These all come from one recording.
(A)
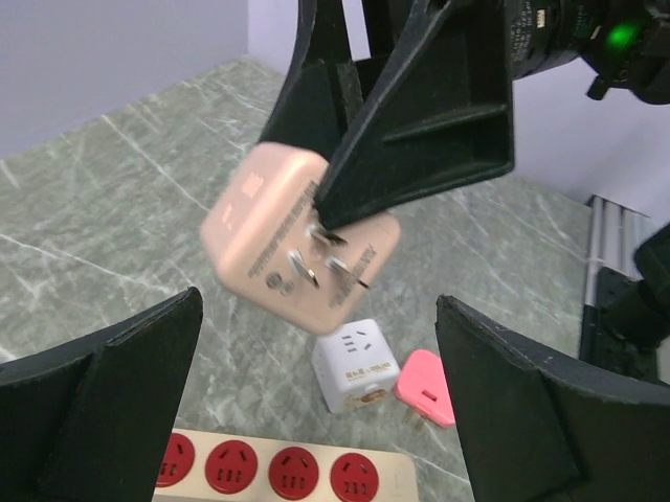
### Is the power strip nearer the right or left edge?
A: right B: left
B

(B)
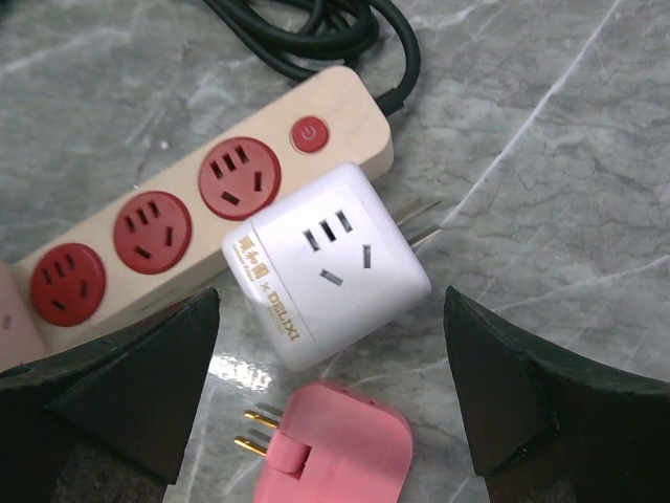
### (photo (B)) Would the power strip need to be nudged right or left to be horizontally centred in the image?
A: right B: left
A

